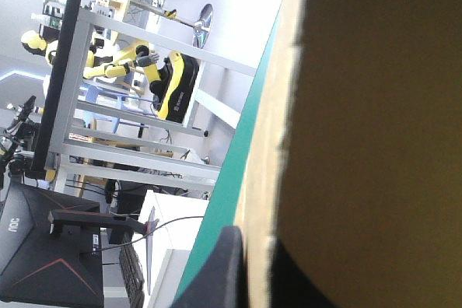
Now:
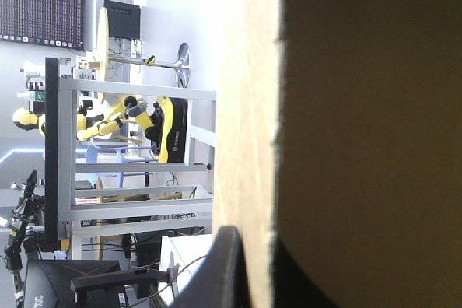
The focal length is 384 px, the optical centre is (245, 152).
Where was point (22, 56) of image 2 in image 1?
out of view
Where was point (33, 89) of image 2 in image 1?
[48, 13]
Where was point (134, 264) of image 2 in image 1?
[113, 210]
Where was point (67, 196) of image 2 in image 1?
[62, 129]
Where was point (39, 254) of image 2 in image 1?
[22, 179]
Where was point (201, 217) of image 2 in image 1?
[188, 180]
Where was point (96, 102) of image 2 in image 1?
[108, 43]
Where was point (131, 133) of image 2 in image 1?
[135, 82]
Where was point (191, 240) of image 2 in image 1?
[175, 201]
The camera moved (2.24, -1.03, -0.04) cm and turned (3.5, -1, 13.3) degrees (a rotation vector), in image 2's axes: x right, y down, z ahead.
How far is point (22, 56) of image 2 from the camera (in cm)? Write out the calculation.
Match in image 1: out of view, so can't triangulate
Depth by eye ≈ 524.4 cm
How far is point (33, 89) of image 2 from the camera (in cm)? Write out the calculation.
Match in image 1: (48, 13)
Lens distortion: small
With the camera's turn undone = (48, 13) rotated by (-3.5, 1, -13.3) degrees = (36, 87)
Disparity in x = 36 − 33 = 3 px, too small to triangulate
Depth by eye ≈ 241.1 cm
